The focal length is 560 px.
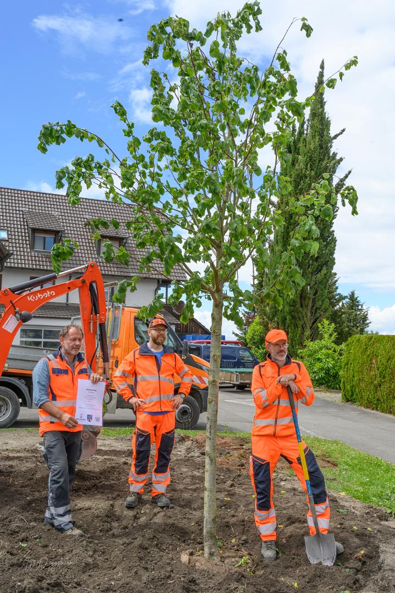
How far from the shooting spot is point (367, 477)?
7.62 metres

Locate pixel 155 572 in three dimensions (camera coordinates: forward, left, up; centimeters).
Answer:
(411, 31, -204)

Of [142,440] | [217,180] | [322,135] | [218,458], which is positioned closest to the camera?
[217,180]

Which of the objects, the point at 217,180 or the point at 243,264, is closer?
the point at 217,180

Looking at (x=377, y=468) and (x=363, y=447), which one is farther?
(x=363, y=447)

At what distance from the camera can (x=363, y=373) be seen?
19000mm

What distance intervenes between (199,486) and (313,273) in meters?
22.5

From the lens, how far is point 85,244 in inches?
1198

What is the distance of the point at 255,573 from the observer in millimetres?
4293

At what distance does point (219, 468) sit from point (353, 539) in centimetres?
309

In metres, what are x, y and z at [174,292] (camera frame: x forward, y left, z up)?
(4.34, 0.18, 0.03)

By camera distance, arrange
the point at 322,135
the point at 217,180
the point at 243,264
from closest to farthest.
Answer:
1. the point at 217,180
2. the point at 243,264
3. the point at 322,135

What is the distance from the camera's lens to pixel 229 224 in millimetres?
3988

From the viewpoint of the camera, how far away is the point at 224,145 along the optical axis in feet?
13.9

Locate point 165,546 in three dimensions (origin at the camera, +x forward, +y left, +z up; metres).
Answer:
(4.70, 0.27, -2.10)

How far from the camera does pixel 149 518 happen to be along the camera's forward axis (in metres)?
5.35

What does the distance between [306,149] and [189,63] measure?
83.2 ft

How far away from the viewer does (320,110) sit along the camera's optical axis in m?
29.3

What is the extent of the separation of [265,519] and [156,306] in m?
2.03

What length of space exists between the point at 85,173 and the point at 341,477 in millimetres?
5418

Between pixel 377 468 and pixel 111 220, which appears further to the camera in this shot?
pixel 377 468

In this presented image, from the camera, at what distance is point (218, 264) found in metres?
4.27

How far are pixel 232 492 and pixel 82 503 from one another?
1679 mm
